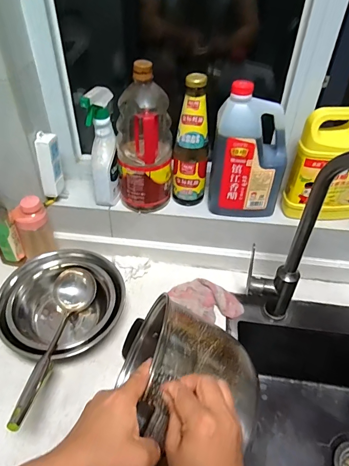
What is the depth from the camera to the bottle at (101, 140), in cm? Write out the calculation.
Edges: (96, 86), (104, 206)
True size parallel to the image plane ≈ 24.8 cm
Size in the image = sqrt((104 - 96)^2 + (206 - 86)^2) = 120 px
Focal length ≈ 350 px
Depth = focal length * true size / size in the image = 350 * 24.8 / 120 = 72.3 cm
